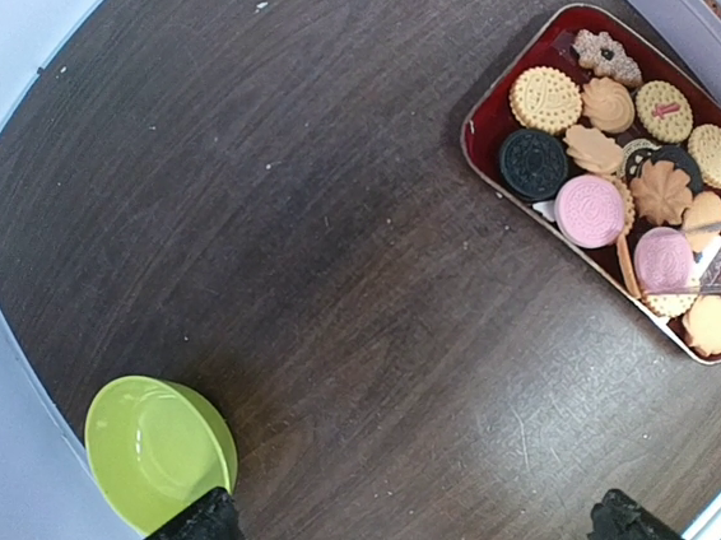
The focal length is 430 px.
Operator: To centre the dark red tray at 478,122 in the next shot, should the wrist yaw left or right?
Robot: Right
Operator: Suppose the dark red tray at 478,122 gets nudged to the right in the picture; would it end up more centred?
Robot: No
